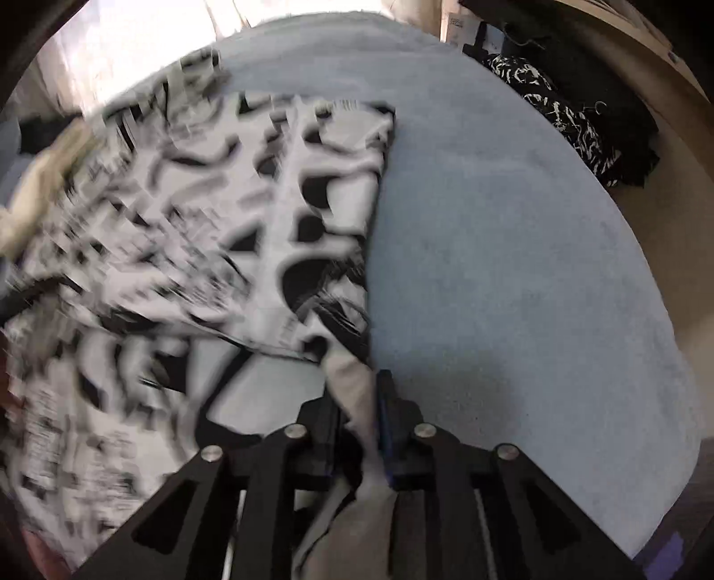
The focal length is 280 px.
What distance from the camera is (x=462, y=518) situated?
1.68 inches

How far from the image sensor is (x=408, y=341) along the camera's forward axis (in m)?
0.133

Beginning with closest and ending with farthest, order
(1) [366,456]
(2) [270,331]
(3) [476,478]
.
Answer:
(3) [476,478] < (1) [366,456] < (2) [270,331]

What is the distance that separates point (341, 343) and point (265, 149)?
188 millimetres

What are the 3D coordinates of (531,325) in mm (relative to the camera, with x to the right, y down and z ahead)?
(98, 11, 131)

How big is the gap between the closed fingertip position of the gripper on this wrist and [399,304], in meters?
0.045

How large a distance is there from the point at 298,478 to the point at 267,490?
0.048ft

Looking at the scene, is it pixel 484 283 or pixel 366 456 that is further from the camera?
pixel 484 283

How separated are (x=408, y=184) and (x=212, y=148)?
0.198 m

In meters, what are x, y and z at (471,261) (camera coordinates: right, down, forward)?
(0.067, -0.027, 0.150)

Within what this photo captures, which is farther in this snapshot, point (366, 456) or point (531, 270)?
point (531, 270)

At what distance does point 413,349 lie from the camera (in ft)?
0.430

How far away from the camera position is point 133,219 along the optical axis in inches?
7.20

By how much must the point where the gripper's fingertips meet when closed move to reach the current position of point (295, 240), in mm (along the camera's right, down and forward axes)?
(-33, -71, 6)

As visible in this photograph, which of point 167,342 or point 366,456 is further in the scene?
point 167,342

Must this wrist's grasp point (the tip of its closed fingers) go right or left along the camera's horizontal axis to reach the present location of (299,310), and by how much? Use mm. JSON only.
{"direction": "left", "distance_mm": 26}

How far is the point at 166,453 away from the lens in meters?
0.099

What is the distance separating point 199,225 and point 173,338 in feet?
0.282

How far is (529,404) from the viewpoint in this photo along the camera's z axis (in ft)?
0.377

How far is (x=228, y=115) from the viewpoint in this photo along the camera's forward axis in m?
0.244

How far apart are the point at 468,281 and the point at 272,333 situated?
0.352ft

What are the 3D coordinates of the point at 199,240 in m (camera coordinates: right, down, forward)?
(-0.109, -0.045, 0.161)

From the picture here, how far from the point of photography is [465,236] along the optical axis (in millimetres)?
157

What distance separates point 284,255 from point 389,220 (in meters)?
0.071

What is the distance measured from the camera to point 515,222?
160 millimetres

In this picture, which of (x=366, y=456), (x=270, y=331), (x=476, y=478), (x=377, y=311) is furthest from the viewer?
(x=377, y=311)

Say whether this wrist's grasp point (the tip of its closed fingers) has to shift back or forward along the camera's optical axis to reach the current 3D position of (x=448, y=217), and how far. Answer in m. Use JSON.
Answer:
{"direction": "forward", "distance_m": 0.034}
